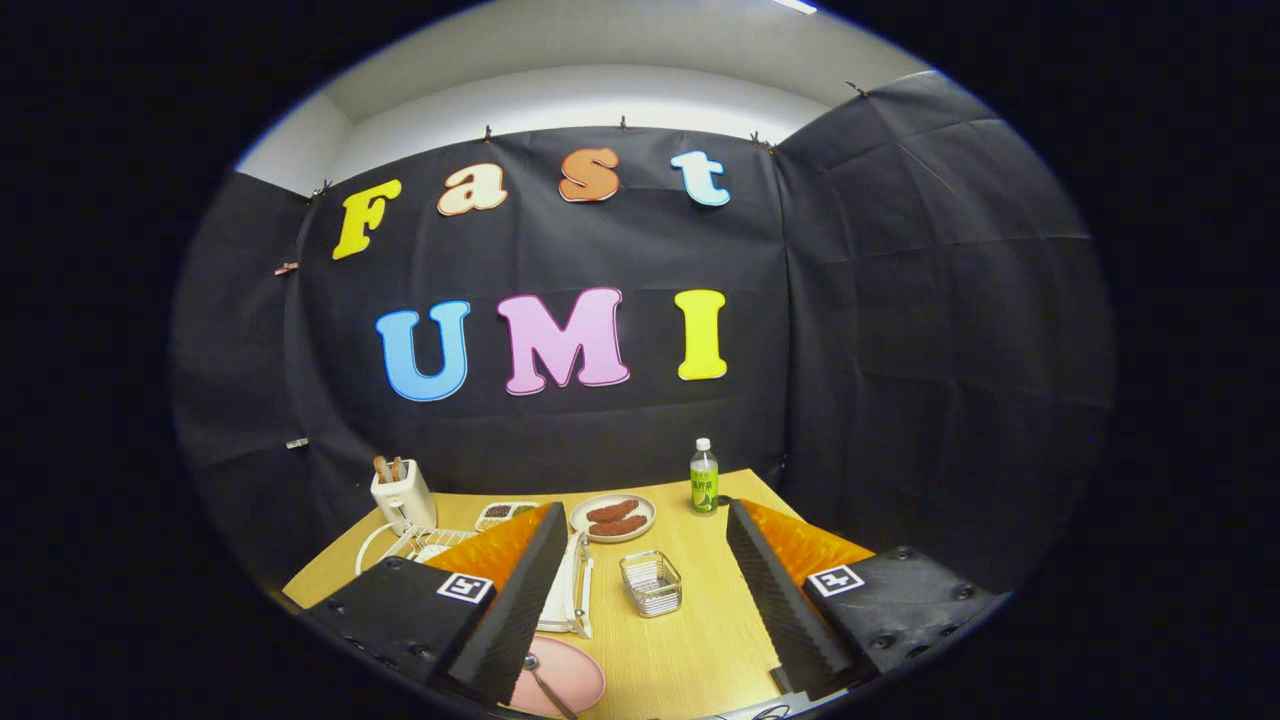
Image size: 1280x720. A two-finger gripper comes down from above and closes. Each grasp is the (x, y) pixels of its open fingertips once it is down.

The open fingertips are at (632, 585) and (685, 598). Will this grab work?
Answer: No

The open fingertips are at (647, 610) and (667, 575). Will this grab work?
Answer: No

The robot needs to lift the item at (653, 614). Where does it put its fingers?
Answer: [[624, 590], [682, 578]]

